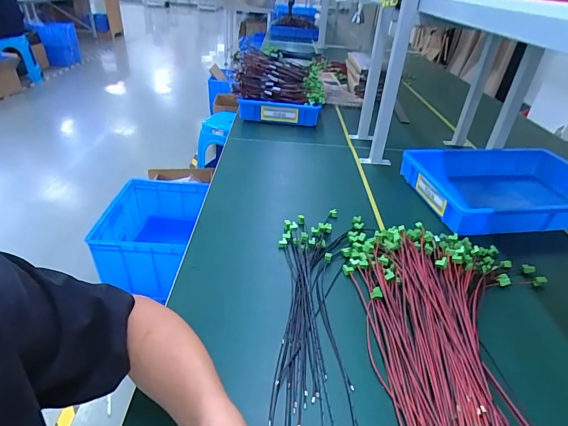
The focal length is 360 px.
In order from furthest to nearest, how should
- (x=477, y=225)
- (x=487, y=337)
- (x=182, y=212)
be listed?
(x=182, y=212), (x=477, y=225), (x=487, y=337)

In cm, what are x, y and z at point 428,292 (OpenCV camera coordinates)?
(23.4, 12.9, 57.2)

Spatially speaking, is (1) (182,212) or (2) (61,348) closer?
(2) (61,348)

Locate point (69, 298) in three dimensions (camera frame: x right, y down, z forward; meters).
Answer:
(-0.201, 0.080, 0.332)

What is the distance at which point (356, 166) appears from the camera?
103.7cm

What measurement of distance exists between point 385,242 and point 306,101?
2.206 ft

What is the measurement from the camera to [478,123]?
3.894 feet

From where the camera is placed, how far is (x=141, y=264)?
1080 mm

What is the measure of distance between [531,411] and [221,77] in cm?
205.3

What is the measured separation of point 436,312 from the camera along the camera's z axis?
0.544m

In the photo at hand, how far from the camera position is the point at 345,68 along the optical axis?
68.52 inches

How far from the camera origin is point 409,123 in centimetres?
138.1

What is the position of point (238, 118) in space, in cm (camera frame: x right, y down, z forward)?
(-14.8, -30.3, 114.0)

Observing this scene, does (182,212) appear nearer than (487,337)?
No

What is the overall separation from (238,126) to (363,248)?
2.061 ft

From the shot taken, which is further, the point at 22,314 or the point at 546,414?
the point at 546,414

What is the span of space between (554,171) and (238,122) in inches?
36.76

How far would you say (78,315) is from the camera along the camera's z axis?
334mm

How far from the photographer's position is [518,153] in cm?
100.4

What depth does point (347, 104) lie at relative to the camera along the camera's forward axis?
1494 mm

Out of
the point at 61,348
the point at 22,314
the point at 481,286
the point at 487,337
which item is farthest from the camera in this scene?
the point at 481,286

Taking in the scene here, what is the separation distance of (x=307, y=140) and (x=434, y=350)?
78.2cm

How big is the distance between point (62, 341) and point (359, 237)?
0.526 m
